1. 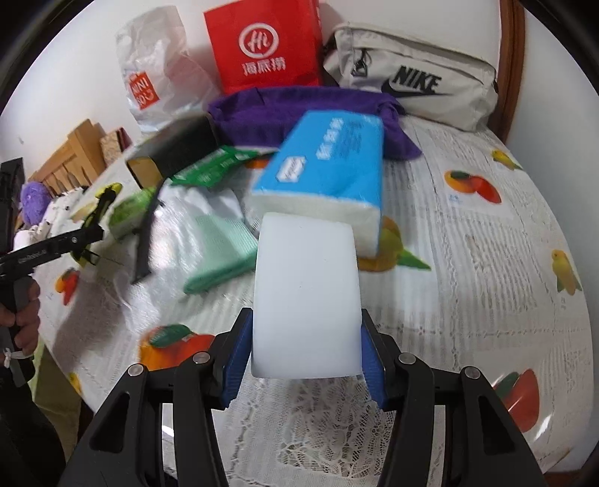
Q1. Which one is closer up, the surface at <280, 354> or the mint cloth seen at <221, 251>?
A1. surface at <280, 354>

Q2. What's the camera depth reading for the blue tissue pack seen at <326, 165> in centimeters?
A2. 15.2

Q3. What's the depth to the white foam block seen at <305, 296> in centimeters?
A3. 10.5

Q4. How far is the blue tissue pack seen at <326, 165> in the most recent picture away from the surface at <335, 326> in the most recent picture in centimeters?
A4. 10.7

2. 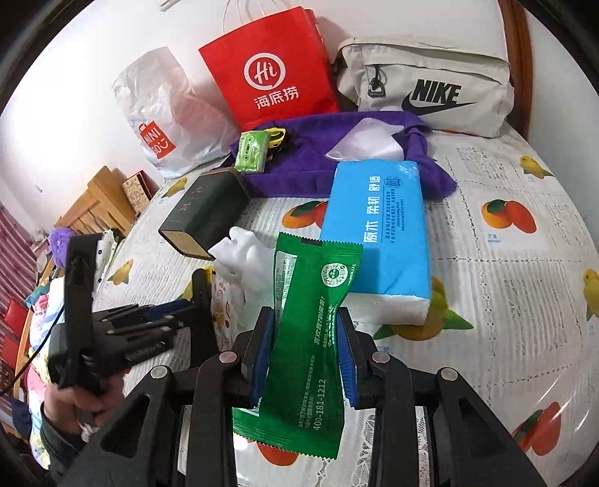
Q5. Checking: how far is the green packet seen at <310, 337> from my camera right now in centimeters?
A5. 10.8

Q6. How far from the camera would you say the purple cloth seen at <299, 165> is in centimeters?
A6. 35.2

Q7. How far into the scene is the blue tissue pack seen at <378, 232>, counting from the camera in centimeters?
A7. 16.4

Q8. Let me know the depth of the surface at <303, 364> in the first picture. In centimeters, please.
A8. 9.5

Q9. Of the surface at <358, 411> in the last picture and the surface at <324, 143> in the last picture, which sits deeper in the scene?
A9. surface at <324, 143> in the last picture

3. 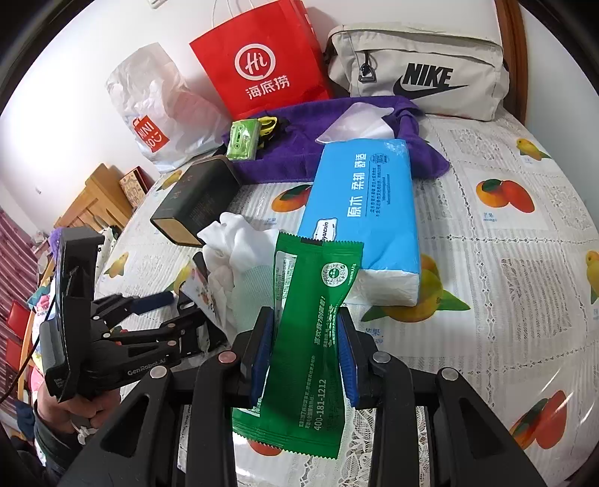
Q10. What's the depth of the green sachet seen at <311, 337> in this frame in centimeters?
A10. 10.6

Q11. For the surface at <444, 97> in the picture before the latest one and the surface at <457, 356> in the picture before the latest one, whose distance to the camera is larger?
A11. surface at <444, 97> in the picture before the latest one

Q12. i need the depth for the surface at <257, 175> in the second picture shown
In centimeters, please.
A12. 30.9

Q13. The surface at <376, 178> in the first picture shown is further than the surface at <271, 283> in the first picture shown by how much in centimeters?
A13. 3.6

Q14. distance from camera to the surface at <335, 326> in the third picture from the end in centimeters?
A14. 10.2

